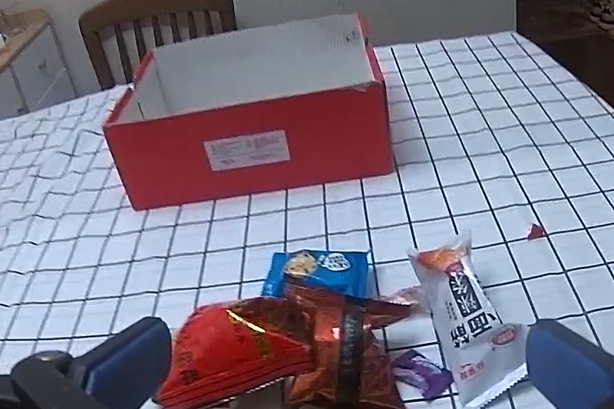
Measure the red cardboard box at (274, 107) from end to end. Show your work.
True size ≈ 27.1 cm
Endpoints: (103, 132), (385, 91)
Size in pixels = √((385 − 103)² + (132 − 91)²) = 285 px
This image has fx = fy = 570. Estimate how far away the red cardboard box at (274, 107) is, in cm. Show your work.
Depth = focal length × true size / size in pixels = 570 × 27.1 / 285 = 54.2 cm
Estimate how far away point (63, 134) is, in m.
0.829
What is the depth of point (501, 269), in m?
0.445
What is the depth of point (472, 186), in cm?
54.4
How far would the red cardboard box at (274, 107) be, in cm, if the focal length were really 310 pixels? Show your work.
Depth = focal length × true size / size in pixels = 310 × 27.1 / 285 = 29.5 cm
